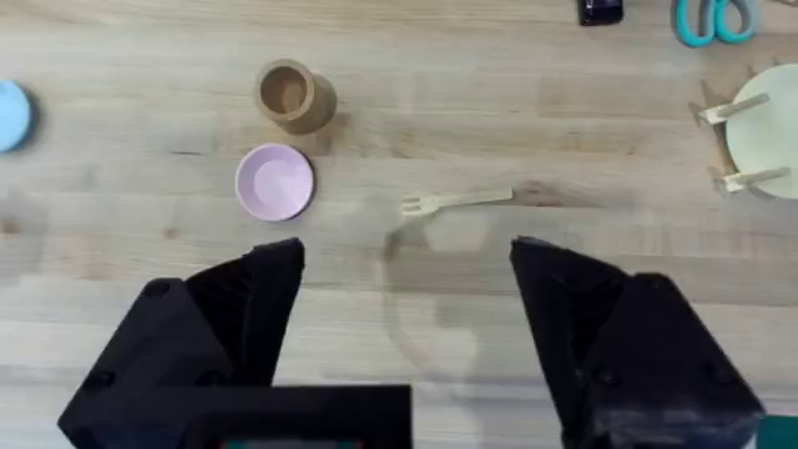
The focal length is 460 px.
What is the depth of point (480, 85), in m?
0.469
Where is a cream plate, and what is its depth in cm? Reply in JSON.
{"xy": [771, 149], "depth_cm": 40.7}
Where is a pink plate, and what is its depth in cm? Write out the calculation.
Location: (276, 183)
Opposite edges: (235, 182), (314, 182)
Apparent size = 314 − 235 = 79 px
True size ≈ 8.2 cm
Depth = focal length × true size ÷ apparent size = 460 × 8.2 ÷ 79 = 47.7 cm
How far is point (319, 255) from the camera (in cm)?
46.8
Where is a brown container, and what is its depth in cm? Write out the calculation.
Location: (296, 96)
Opposite edges: (261, 75), (329, 121)
Apparent size = √((329 − 261)² + (121 − 75)²) = 82 px
True size ≈ 7.7 cm
Depth = focal length × true size ÷ apparent size = 460 × 7.7 ÷ 82 = 43.2 cm
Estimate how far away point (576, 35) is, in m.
0.467
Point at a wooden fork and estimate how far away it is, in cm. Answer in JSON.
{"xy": [455, 201], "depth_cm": 46.2}
